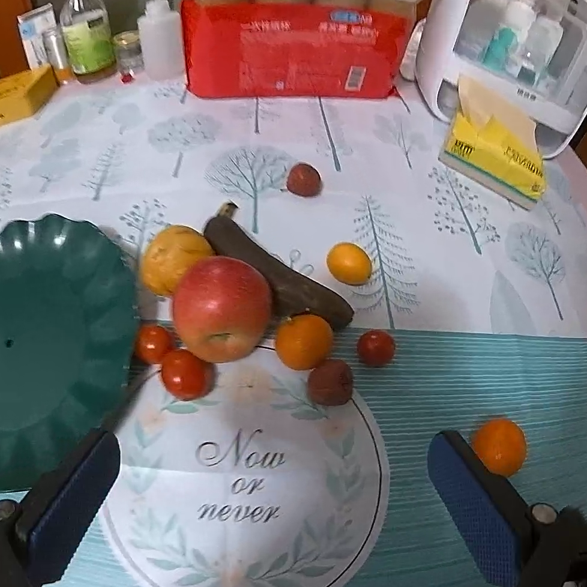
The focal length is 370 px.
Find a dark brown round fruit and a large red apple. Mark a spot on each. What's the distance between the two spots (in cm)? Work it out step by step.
Dark brown round fruit: pixel (332, 380), depth ≈ 23.6 cm
Large red apple: pixel (222, 299), depth ≈ 21.6 cm
Offset across the image ≈ 8.6 cm
Depth offset = 23.6 − 21.6 = 2.0 cm
Total distance = √(offset across the image² + depth offset²) = √(8.6² + 2.0²) = 8.8 cm
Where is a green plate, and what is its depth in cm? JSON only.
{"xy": [23, 356], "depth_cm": 25.0}
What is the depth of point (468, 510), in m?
0.080
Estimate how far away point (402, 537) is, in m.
0.216
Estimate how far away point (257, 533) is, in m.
0.215
